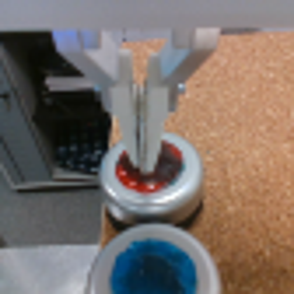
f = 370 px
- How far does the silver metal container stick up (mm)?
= 37
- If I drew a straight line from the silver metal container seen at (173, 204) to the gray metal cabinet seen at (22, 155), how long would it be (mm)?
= 1599
